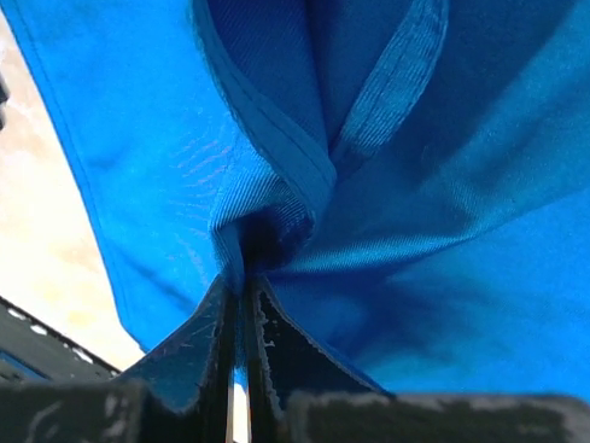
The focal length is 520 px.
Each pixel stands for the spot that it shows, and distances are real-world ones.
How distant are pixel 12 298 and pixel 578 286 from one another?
0.291 metres

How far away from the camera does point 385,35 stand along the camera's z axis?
0.129 meters

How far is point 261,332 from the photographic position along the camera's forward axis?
97 millimetres

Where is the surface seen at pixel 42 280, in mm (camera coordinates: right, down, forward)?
(-138, 32, 276)

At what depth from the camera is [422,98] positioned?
139 mm

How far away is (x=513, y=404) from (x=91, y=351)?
316 millimetres

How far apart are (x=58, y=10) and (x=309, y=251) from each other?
11.2cm

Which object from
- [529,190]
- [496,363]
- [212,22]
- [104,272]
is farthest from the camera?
[104,272]

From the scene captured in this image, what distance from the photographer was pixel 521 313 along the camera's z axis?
0.177 metres

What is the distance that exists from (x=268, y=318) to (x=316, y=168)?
0.166 ft

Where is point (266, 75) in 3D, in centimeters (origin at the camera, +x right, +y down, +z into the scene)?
(-0.7, -3.6, 12.9)

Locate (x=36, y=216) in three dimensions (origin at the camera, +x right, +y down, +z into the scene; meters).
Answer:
(-0.124, -0.002, 0.241)

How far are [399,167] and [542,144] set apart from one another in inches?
1.46

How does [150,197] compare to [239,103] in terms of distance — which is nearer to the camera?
[239,103]

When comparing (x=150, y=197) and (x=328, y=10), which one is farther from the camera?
(x=150, y=197)

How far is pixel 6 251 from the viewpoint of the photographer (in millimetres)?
270

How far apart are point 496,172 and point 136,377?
10.9 centimetres

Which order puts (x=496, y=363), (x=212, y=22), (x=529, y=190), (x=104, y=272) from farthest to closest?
(x=104, y=272) → (x=496, y=363) → (x=529, y=190) → (x=212, y=22)

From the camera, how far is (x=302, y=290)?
180 millimetres

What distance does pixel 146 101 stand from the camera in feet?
0.565

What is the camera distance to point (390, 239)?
16.5 cm

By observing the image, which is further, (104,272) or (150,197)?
(104,272)

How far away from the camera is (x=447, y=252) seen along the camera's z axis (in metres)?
0.167
